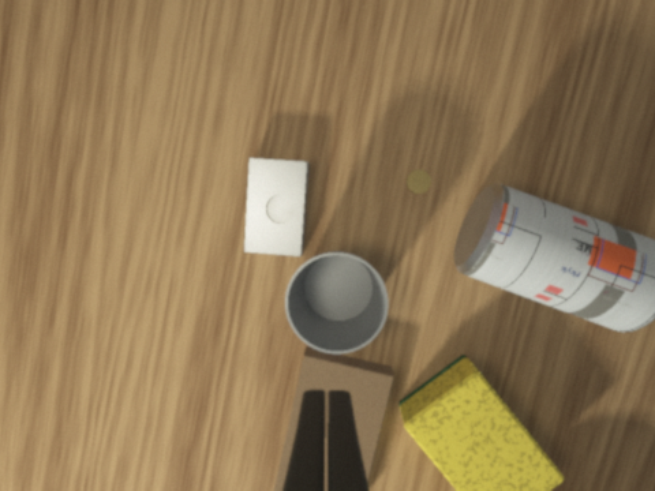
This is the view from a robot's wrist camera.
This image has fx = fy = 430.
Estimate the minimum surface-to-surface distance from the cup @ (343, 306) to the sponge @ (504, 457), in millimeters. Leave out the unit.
70

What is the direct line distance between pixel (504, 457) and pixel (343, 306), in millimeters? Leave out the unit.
157

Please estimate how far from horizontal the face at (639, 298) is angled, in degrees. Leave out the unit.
13

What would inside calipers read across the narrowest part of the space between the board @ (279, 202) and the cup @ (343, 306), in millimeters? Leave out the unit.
8

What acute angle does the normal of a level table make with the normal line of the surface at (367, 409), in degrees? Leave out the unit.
0

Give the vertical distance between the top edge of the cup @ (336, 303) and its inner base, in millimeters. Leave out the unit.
54

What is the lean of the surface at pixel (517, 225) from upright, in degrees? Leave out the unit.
75

